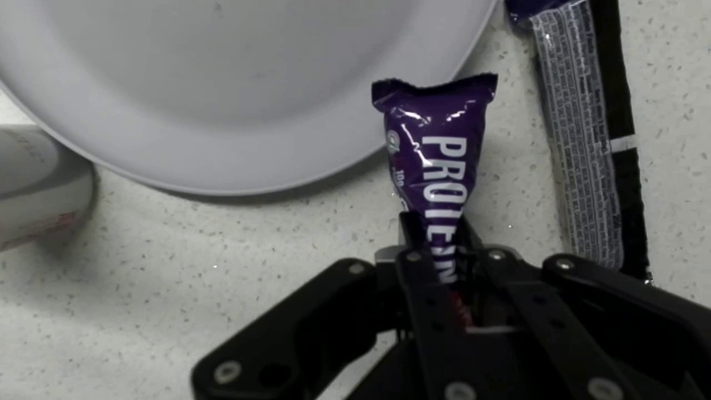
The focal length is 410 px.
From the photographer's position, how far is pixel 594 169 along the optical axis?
0.630ft

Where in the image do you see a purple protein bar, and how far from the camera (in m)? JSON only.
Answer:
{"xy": [438, 150], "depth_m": 0.144}

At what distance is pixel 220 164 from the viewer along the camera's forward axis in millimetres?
198

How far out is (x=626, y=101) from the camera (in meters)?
0.189

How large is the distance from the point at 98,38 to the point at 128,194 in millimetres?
77

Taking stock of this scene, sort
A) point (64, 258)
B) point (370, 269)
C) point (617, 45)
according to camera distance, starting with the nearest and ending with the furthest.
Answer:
point (370, 269) < point (617, 45) < point (64, 258)

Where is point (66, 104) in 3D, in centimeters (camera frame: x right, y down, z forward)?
(-13.9, -4.6, 19.5)

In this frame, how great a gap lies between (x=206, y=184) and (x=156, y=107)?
0.045 metres

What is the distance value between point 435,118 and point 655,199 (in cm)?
14.3

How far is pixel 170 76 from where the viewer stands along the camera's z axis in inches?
7.83

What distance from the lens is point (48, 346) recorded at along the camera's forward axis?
22.8 cm

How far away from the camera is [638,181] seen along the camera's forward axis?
7.66 inches

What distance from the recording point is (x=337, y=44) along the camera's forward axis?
0.643 feet

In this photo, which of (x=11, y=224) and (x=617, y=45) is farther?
(x=617, y=45)

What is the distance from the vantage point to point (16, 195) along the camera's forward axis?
0.165 metres

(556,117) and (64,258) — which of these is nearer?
(556,117)

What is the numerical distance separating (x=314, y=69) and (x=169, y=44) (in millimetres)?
71

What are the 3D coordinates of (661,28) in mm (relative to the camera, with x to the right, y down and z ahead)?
(144, -82, 194)
